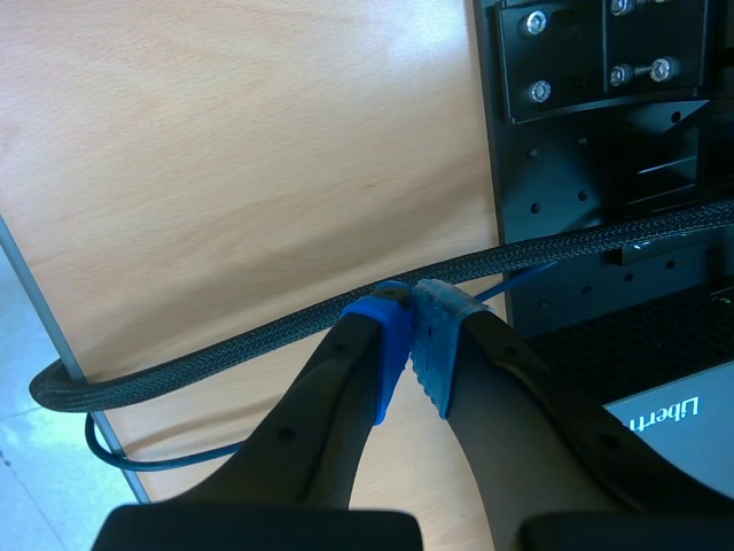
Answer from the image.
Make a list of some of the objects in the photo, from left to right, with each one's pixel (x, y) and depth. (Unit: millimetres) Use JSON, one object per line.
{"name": "black metal bracket", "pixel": [599, 111], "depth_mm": 239}
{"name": "black perforated metal plate", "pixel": [611, 357], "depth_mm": 249}

